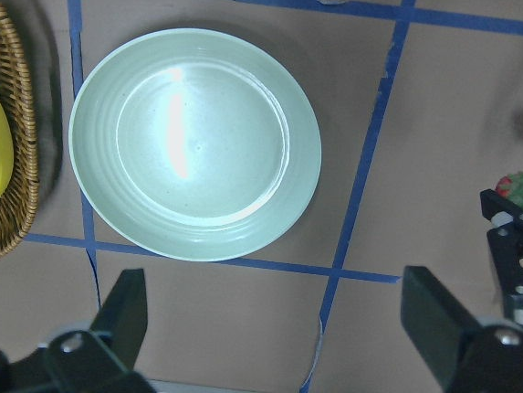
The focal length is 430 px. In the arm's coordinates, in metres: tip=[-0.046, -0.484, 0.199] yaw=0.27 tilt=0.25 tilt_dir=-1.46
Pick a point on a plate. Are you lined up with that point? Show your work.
Plate: pixel (195, 139)
Going straight down, the gripper lands at: (271, 115)
Error right in the image ≈ -0.062 m
Error up in the image ≈ -0.021 m
Image right, in the arm's axes = (cos(yaw), sin(yaw)) = (cos(0.27), sin(0.27)) = (0.964, 0.267)
Image up, in the arm's axes = (-sin(yaw), cos(yaw)) = (-0.267, 0.964)
Move = error right × image right + error up × image up = -0.062 × (0.964, 0.267) + (-0.021) × (-0.267, 0.964) = (-0.054, -0.037) m
New position = tip + move = (-0.046, -0.484) + (-0.054, -0.037) = (-0.100, -0.521) m
Distance to move = √((-0.054)² + (-0.037)²) = 0.065 m
Lined up (within 0.02 m)? 0.065 ≥ 0.02, so no
